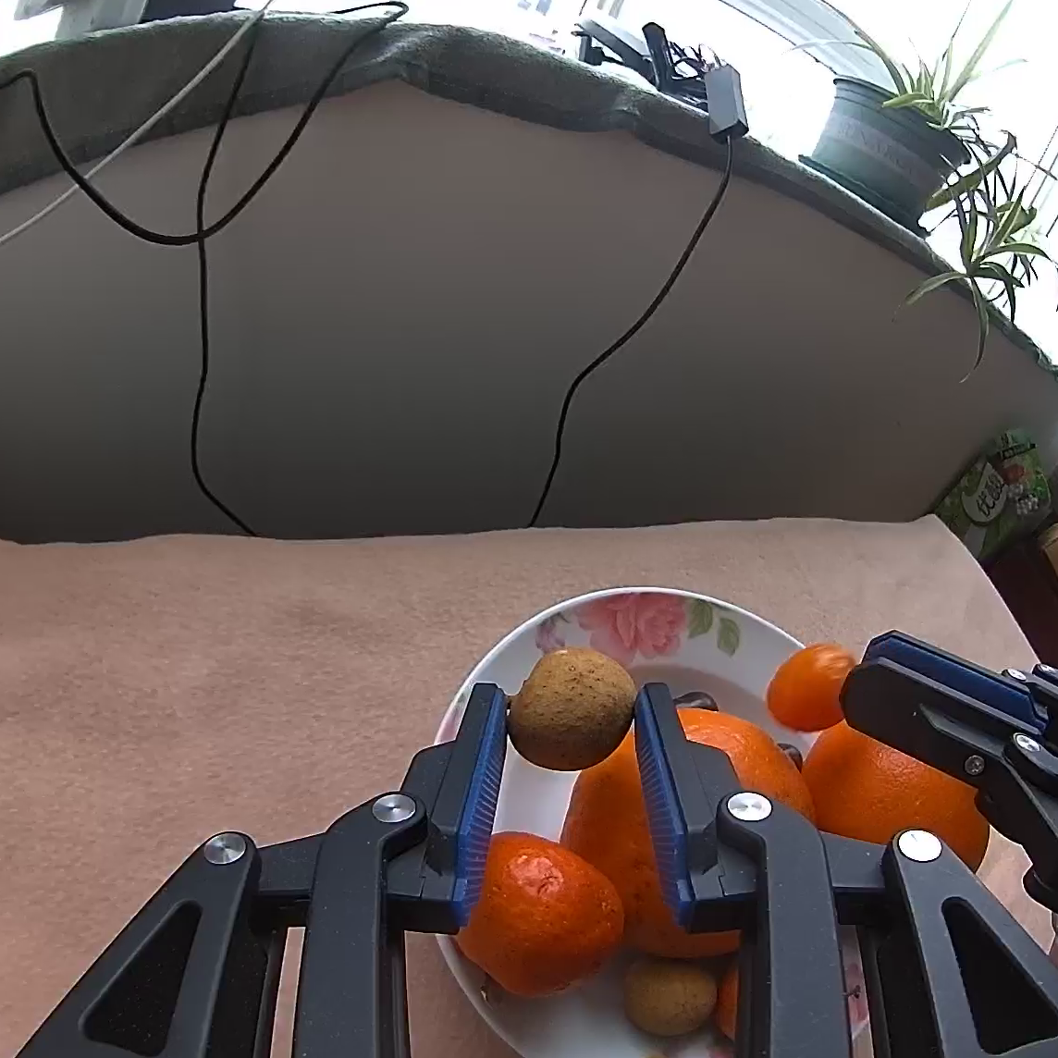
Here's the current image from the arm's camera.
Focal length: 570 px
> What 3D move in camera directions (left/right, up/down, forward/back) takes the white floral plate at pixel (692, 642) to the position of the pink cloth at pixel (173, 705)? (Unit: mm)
left 173 mm / down 15 mm / back 65 mm
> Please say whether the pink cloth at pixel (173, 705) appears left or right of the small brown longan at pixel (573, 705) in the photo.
left
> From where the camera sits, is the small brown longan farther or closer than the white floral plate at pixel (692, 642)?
closer
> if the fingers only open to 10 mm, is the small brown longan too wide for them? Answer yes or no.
yes
